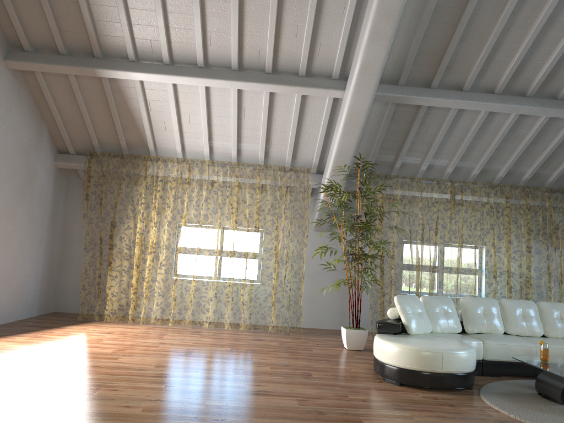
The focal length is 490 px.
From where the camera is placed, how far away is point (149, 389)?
147 inches

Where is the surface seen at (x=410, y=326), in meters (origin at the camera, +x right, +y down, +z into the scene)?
(1.34, 1.21, 5.11)

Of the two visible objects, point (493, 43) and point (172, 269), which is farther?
point (172, 269)

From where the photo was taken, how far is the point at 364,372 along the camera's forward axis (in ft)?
16.2

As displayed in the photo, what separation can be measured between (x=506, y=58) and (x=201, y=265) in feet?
36.5

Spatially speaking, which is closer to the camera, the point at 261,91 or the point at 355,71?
the point at 355,71

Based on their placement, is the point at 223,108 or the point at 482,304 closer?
the point at 482,304

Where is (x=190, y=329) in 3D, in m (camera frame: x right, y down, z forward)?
(-1.34, 1.72, 7.16)

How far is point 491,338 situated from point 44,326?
554cm

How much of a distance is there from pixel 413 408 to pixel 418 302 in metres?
1.85

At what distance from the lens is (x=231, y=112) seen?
22.6ft

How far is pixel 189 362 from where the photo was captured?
4806 millimetres

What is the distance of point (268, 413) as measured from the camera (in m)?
3.32

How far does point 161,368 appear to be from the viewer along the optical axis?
14.6ft

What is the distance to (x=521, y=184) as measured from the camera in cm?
797

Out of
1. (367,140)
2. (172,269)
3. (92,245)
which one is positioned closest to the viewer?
(367,140)

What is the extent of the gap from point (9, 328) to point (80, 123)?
9.88ft

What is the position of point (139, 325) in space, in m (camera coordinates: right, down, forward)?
(-2.10, 1.67, 7.19)

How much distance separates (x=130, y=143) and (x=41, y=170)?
133 cm

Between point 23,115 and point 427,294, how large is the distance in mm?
9726

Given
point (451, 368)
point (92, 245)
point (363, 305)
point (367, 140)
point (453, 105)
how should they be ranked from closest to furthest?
point (451, 368)
point (453, 105)
point (367, 140)
point (363, 305)
point (92, 245)

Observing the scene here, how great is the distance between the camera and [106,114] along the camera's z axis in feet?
23.1

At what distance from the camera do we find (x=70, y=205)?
27.1ft
